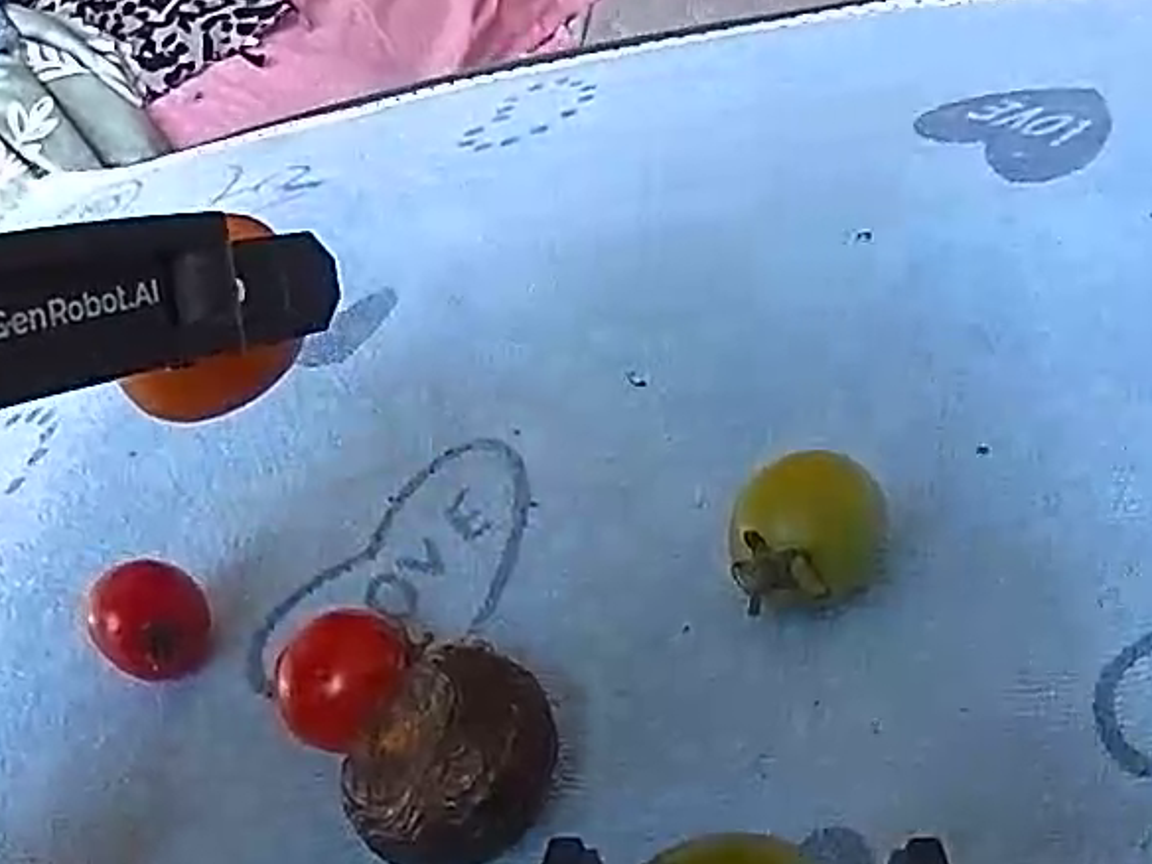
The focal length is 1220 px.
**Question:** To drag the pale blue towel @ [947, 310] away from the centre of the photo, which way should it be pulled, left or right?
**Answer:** Right.

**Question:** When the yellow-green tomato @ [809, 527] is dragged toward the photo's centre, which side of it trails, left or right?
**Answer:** Right.

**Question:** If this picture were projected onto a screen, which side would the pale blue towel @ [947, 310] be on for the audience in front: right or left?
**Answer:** Right.

